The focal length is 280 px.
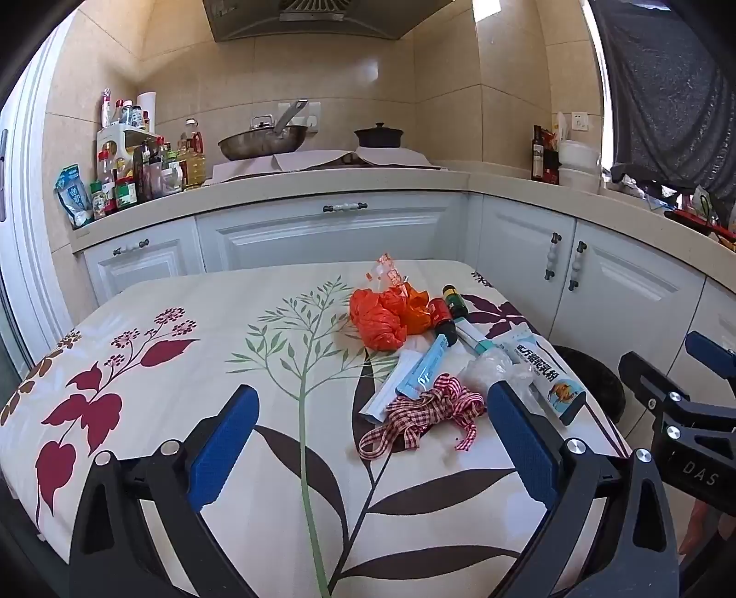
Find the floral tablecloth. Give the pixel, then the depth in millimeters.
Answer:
[193,368], 250 millimeters

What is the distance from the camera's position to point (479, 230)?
2.734ft

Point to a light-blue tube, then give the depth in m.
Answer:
(426, 368), 0.238 m

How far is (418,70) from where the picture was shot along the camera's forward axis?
1.009 metres

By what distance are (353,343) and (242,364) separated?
0.118 m

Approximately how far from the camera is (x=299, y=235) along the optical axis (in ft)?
2.320

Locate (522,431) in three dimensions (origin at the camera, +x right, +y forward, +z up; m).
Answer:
(0.053, 0.082, -0.043)

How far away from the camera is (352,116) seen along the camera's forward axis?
1072 mm

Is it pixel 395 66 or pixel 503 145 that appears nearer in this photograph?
pixel 503 145

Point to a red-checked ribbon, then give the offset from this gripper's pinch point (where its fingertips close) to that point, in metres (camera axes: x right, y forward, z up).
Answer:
(428, 410), offset (0.041, 0.061, -0.038)

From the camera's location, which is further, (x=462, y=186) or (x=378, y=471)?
(x=462, y=186)

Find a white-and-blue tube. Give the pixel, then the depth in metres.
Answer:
[548,373], 0.193 metres

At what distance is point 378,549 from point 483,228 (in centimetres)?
87.2

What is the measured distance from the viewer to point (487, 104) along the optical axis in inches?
29.96

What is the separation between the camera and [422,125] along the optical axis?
112.9cm

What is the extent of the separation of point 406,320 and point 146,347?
0.332 meters

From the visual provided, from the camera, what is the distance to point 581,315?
0.534m

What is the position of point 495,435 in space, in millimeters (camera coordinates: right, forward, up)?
(93, 183, -96)

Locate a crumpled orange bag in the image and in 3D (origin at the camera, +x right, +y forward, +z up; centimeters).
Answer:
(377, 318), at (0.6, 26.9, -0.9)

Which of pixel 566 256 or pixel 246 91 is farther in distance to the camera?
pixel 246 91

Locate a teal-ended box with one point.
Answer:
(474, 338)

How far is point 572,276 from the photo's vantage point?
52.2cm

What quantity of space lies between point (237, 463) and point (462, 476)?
0.155 meters
